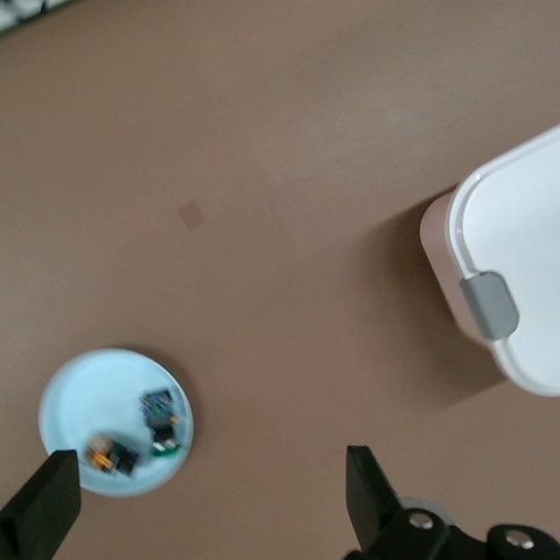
The lateral move that lines the hand up with the light blue plate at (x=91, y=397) is 18.2 cm to the left.
Along where the gripper points, the separation between its tips and the light blue plate is 39.2 cm.
